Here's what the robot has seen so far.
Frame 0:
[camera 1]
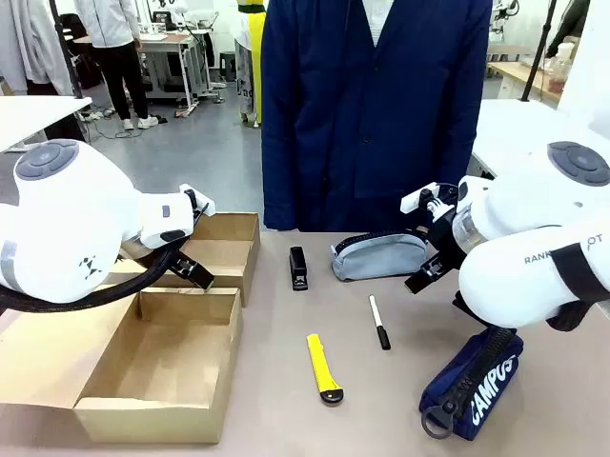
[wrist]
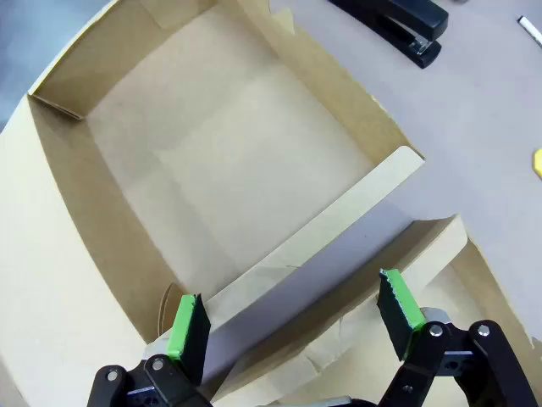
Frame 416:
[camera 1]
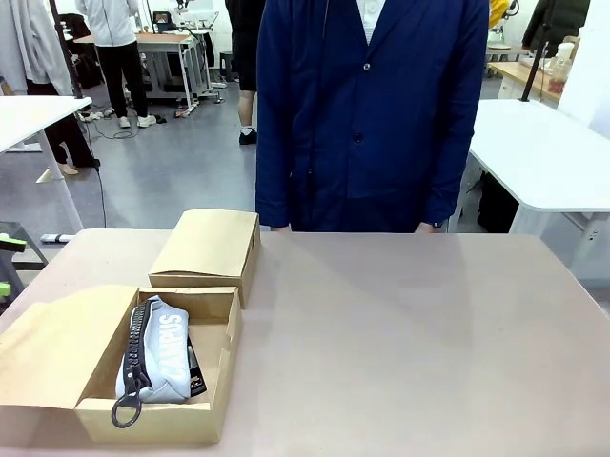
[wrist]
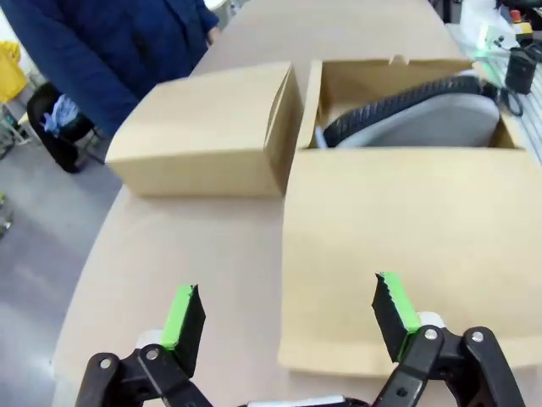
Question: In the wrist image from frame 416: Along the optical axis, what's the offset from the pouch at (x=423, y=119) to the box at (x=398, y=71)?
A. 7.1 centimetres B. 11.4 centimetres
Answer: B

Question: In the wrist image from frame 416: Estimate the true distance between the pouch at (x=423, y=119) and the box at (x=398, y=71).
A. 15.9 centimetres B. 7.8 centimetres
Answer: A

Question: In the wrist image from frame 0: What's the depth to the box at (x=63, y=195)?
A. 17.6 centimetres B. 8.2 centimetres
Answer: A

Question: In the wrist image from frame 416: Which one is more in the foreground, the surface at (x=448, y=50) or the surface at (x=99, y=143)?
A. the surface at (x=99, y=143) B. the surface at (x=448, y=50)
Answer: B

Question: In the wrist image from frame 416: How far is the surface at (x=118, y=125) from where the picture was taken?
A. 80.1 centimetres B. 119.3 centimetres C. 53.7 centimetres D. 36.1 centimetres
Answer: C

